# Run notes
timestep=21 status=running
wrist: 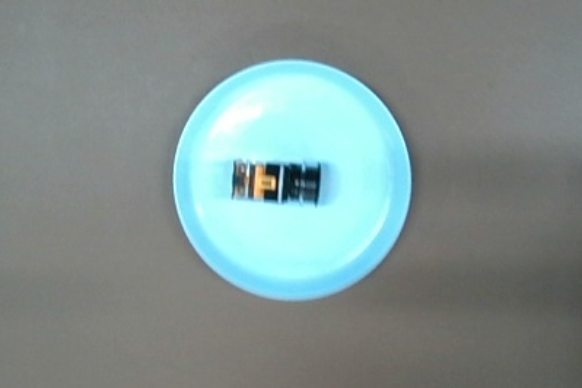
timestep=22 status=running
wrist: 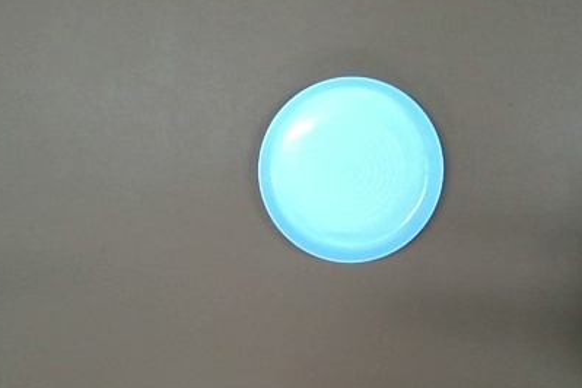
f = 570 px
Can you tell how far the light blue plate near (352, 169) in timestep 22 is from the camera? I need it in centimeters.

Its depth is about 57.8 cm.

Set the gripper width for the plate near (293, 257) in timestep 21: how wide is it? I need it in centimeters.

I'd say 18.6 cm.

